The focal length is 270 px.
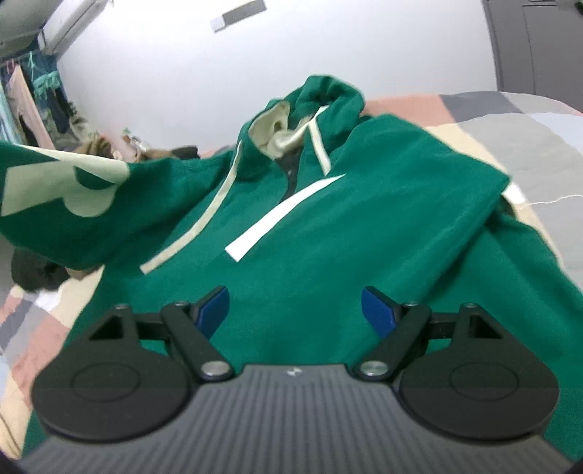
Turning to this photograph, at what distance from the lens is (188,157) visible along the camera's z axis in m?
0.658

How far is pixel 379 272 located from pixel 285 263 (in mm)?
91

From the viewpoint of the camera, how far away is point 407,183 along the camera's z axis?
0.845 feet

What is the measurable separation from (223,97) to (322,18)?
784mm

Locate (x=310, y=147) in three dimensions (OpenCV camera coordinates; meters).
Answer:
(0.028, -0.131, 0.426)

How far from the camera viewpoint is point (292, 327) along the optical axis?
0.200 m

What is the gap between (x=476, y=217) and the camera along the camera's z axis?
6.91 inches

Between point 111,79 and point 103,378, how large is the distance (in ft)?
7.439

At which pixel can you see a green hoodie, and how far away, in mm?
(364, 226), 243 mm

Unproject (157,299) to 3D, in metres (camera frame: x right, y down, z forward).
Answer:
(-0.157, 0.081, 0.277)

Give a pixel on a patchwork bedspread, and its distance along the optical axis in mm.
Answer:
(510,109), 363 mm

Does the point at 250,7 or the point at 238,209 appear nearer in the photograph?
the point at 238,209

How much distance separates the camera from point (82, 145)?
48.7 centimetres

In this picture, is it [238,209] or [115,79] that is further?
[115,79]

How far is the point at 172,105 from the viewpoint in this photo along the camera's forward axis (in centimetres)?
159.4

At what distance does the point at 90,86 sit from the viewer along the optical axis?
1.494 m

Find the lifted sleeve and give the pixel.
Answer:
[62,204]

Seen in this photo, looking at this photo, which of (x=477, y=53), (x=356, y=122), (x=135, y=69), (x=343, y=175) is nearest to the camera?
(x=343, y=175)

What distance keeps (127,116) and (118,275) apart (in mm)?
1894

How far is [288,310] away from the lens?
215mm
